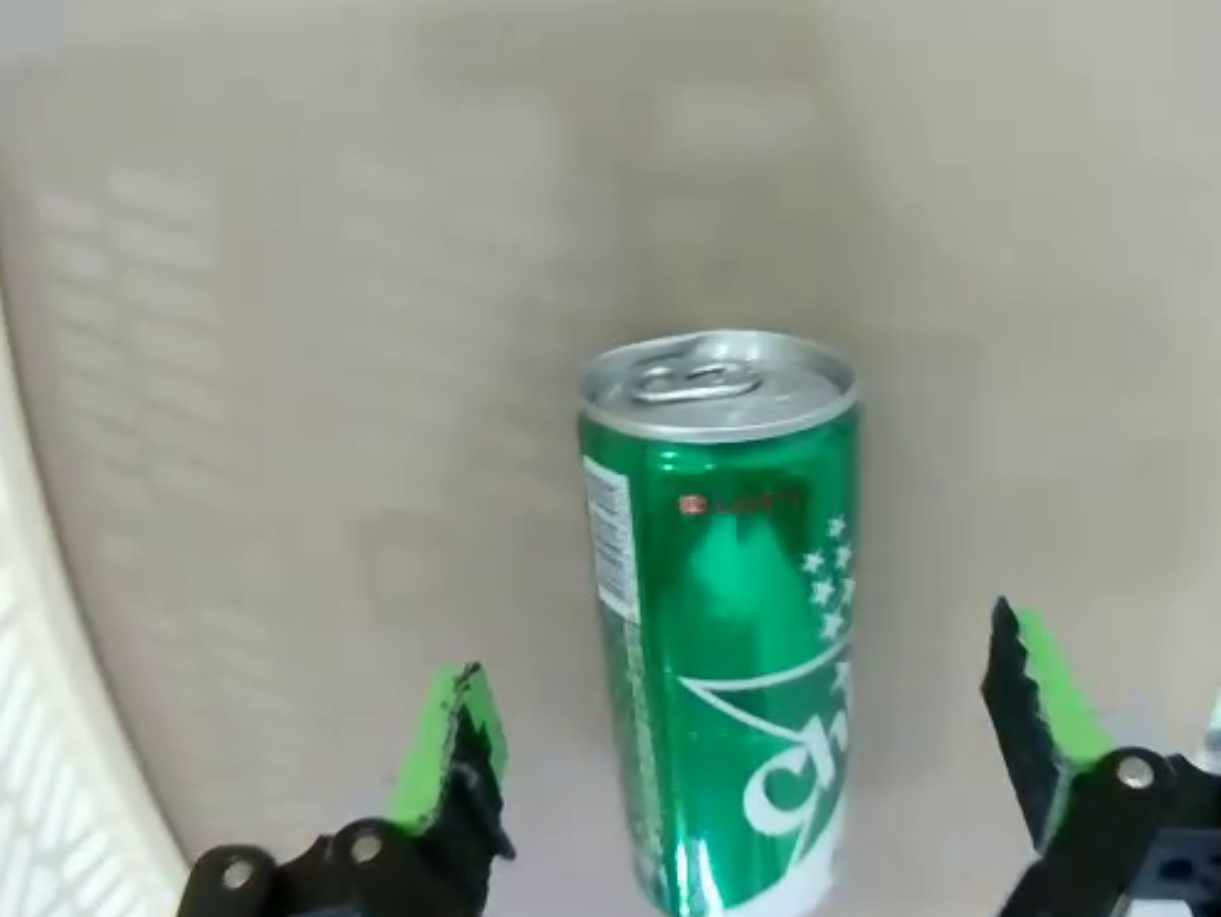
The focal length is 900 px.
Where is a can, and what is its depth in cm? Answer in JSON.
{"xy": [715, 433], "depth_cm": 14.1}
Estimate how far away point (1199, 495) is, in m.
0.21
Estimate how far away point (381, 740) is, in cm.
22.0
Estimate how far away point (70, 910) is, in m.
0.17
